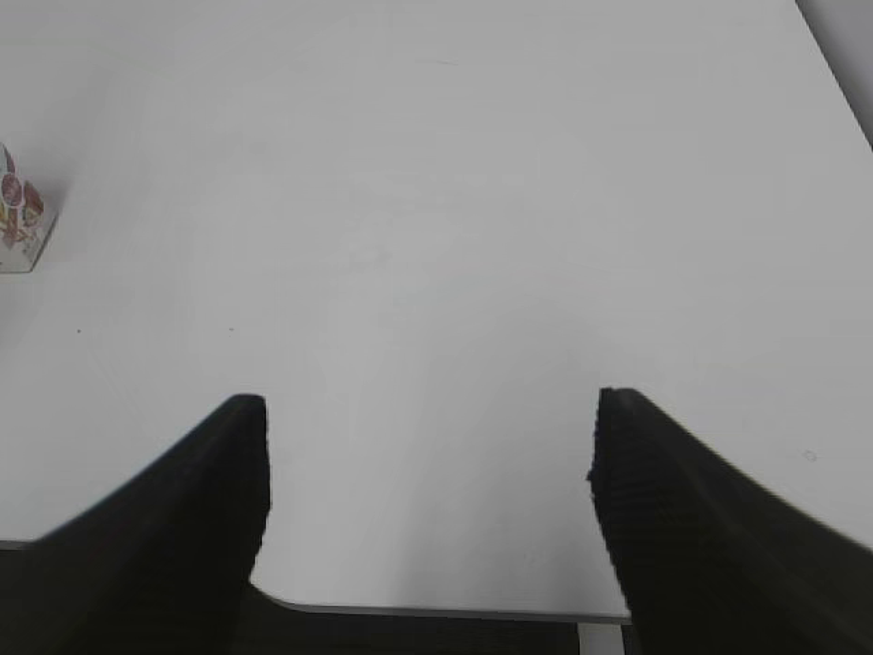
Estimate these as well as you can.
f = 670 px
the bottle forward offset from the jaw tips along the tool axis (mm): 293
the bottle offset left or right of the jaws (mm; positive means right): -241
